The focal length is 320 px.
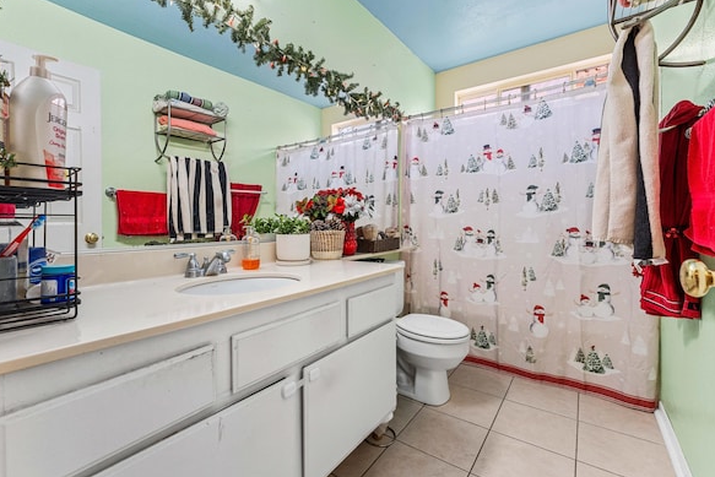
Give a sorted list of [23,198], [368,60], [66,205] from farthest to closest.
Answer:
1. [368,60]
2. [66,205]
3. [23,198]

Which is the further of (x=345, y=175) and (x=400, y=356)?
(x=345, y=175)

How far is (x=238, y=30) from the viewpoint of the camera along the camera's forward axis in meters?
1.35

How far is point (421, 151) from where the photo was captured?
2264 millimetres

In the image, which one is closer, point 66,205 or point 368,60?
point 66,205

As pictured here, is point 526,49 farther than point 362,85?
Yes

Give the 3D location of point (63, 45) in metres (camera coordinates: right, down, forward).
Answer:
(-0.84, -0.55, 0.87)

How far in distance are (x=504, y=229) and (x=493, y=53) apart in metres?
1.81

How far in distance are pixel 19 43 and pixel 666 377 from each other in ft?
9.16

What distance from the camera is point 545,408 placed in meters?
1.78

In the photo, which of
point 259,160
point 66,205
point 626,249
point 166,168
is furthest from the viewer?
point 626,249

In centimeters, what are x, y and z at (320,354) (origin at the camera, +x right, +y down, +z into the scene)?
(-13, 40, 111)

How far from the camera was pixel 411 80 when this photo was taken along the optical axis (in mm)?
2672

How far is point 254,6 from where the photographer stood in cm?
142

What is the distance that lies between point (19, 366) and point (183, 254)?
802 millimetres

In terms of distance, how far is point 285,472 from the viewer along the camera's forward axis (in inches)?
38.3

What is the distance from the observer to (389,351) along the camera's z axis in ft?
4.83

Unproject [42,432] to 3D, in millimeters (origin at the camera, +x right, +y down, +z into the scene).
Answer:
(-525, 322, 528)

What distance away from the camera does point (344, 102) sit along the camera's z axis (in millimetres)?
1961

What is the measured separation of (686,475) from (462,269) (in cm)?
126

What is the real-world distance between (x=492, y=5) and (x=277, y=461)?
2.80 m

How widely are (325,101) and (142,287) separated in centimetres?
134

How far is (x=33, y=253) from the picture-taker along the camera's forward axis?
720mm
